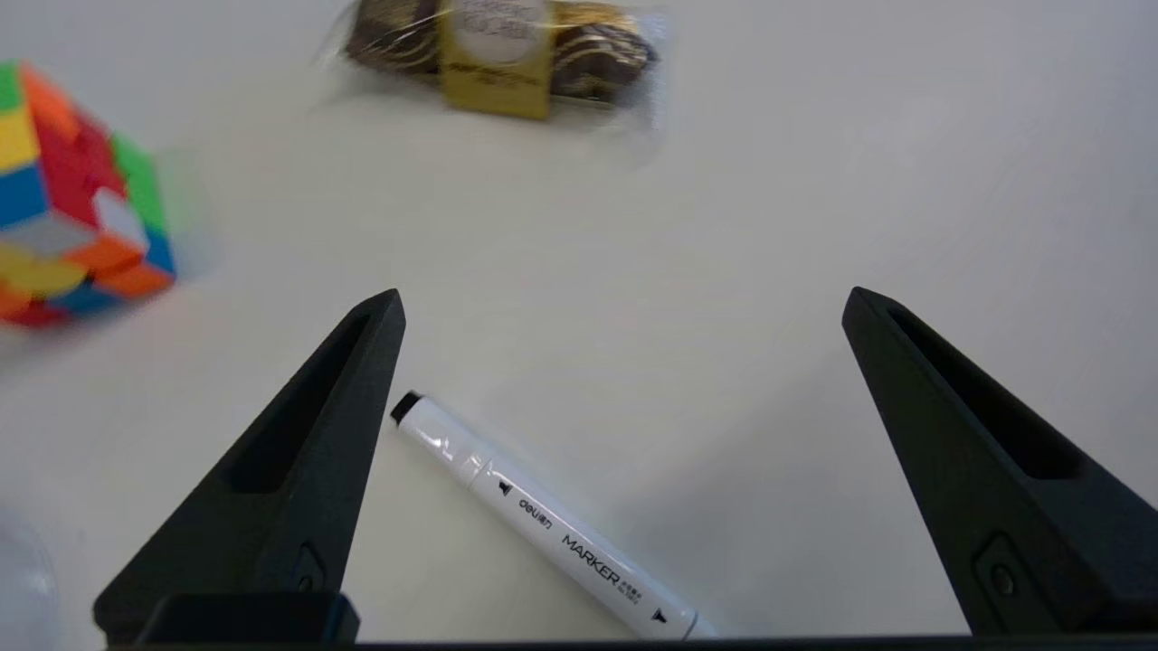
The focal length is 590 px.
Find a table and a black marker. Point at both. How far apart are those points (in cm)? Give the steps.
Table: pixel (723, 225), depth ≈ 21.9 cm
Black marker: pixel (543, 523), depth ≈ 18.2 cm
Difference in the image plane ≈ 11.9 cm
Depth difference = 21.9 - 18.2 = 3.7 cm
Total distance = √(difference in the image plane² + depth difference²) = √(11.9² + 3.7²) = 12.5 cm
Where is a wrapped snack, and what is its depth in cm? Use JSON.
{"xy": [506, 45], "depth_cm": 21.2}
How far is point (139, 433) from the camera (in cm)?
20.3
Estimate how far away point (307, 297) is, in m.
0.215
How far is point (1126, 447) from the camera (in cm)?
19.3
